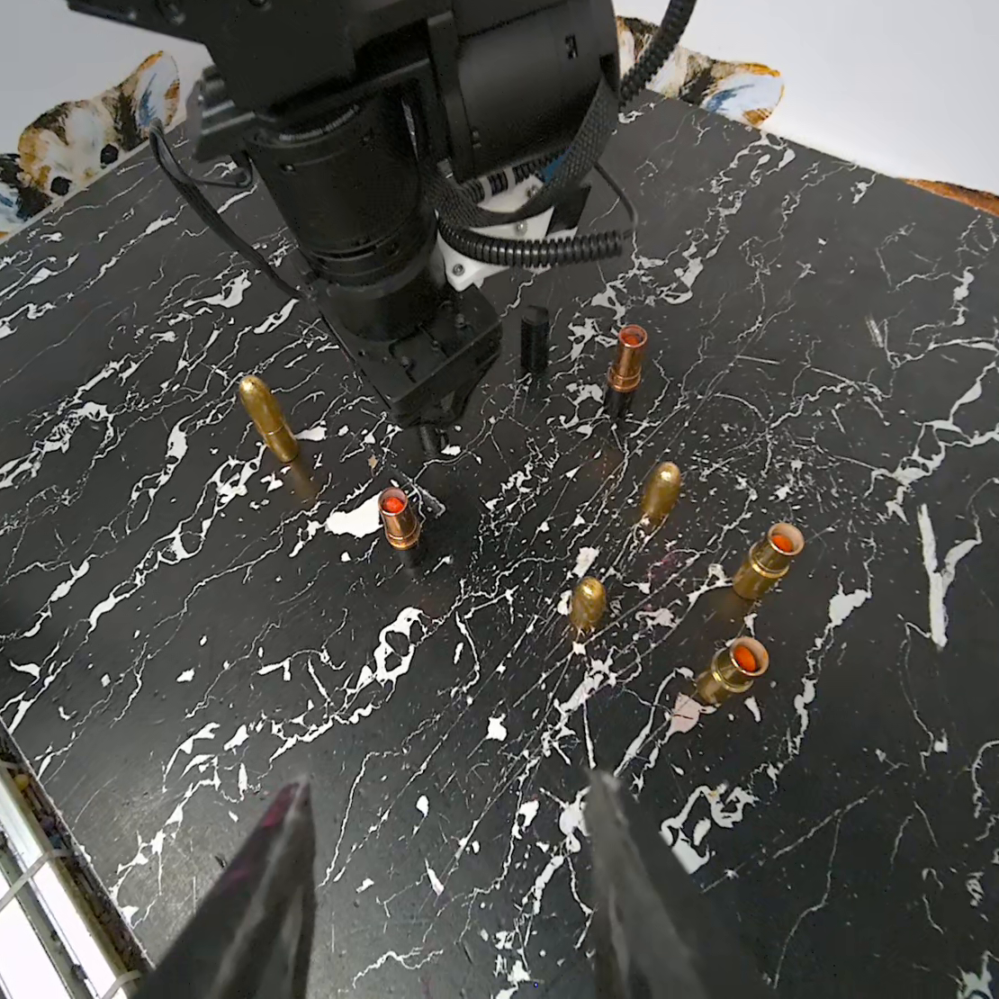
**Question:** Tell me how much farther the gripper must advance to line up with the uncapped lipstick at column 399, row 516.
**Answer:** 215 millimetres more.

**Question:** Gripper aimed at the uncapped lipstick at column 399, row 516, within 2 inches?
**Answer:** No

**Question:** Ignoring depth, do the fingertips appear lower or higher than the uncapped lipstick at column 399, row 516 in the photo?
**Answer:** In the photo, the fingertips appear lower than the uncapped lipstick at column 399, row 516.

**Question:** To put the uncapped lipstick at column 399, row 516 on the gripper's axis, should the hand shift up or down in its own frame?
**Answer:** Shift down.

